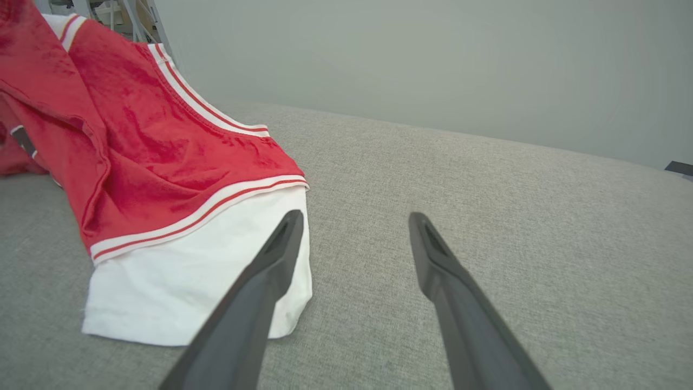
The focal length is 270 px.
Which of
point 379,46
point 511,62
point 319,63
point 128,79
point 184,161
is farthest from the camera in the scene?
point 319,63

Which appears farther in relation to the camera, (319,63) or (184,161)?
(319,63)

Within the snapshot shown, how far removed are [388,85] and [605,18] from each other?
1.120 feet

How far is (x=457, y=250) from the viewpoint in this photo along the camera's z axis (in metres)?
0.194

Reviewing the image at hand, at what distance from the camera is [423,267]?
8.6 cm

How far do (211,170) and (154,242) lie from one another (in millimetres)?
75

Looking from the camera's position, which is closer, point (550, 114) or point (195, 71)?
point (550, 114)

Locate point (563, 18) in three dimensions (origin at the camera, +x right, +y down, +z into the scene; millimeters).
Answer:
(326, -261, 380)

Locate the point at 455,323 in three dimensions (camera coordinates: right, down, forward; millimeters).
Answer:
(28, 33, 66)

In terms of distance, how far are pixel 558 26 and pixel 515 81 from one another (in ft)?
0.305

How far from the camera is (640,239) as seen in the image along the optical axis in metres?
0.209

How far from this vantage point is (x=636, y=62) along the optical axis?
37.7 cm

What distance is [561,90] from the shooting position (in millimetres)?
437

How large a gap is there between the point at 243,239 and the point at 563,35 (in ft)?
1.745

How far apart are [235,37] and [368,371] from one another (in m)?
0.698

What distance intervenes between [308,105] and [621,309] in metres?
0.616

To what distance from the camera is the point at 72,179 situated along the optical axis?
21.2 cm

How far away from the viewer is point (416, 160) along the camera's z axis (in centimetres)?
28.5

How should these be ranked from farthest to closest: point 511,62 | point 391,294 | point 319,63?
1. point 319,63
2. point 511,62
3. point 391,294

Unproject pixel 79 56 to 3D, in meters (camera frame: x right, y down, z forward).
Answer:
(-0.266, -0.137, 0.252)

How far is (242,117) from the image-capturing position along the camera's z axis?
1.181 ft

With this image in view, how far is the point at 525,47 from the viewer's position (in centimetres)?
42.0

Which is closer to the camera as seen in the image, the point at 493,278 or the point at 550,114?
the point at 493,278
